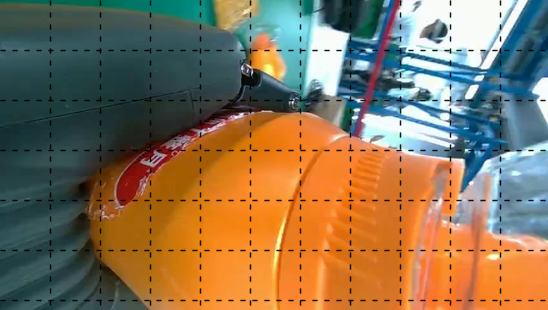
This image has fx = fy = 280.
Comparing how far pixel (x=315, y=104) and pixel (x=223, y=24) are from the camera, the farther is pixel (x=315, y=104).
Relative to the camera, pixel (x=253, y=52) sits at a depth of 51 cm.
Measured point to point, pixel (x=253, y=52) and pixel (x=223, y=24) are 8 cm apart.
